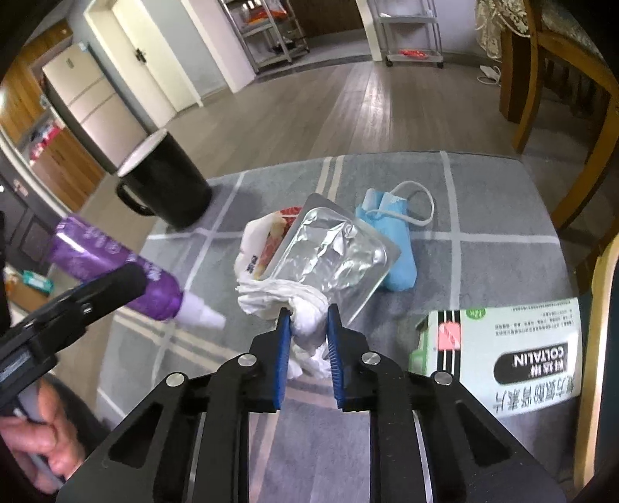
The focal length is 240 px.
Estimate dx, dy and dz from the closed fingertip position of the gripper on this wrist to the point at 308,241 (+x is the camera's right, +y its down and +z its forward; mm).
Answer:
(-2, -45, 17)

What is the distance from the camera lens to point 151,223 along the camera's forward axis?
0.887 m

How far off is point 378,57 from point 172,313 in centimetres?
165.9

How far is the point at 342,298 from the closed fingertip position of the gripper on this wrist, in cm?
2.2

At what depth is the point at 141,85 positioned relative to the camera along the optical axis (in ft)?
5.189

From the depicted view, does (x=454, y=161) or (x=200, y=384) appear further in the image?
(x=454, y=161)

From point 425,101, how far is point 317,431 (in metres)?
0.993

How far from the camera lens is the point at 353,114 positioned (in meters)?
0.745

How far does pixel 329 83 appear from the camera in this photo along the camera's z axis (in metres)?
1.010

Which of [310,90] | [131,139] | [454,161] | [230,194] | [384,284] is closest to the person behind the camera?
[384,284]

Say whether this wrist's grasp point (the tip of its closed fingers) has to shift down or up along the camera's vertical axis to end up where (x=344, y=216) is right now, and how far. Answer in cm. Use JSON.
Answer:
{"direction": "up", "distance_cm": 6.1}

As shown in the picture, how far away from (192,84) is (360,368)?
2.348 meters

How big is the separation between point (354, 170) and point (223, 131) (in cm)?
110.9

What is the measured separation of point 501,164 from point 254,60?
2.332 meters

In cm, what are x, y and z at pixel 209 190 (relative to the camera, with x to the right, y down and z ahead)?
(-13.3, -8.6, 28.7)

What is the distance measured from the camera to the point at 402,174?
0.213 meters

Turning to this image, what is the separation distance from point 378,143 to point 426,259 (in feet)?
1.869

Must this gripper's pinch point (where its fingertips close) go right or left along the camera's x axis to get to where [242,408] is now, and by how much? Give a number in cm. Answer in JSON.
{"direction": "left", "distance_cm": 2.1}

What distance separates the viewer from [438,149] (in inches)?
21.14

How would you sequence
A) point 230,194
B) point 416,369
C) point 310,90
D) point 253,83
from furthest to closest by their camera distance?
point 253,83
point 310,90
point 230,194
point 416,369

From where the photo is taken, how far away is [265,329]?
0.585 ft

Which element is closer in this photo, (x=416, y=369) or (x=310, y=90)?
(x=416, y=369)

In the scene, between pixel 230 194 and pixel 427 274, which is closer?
pixel 427 274

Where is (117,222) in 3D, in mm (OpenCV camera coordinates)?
(-1182, -205, 1092)

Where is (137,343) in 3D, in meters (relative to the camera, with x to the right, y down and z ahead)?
(-0.199, 0.101, 0.207)

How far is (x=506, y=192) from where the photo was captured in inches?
6.43

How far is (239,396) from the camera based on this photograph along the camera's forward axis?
6.1cm
